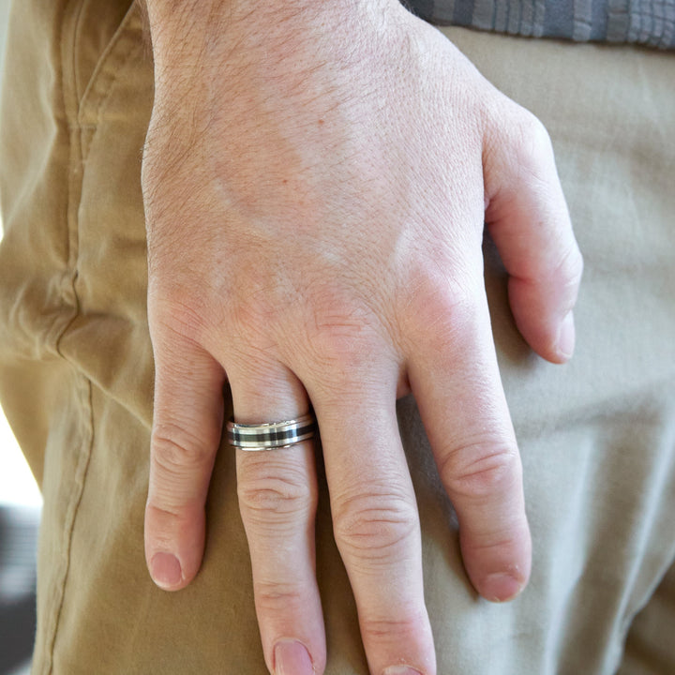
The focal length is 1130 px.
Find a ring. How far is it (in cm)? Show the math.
Location: (271, 433)
Endpoints: (228, 438), (316, 428)
Size in the image = √((316 - 228)² + (438 - 428)²) = 89 px
True size ≈ 2.2 cm
Depth = focal length × true size / size in the image = 1130 × 2.2 / 89 = 27.9 cm
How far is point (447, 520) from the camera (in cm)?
29.5
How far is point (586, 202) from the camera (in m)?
0.325
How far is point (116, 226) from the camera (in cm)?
32.1
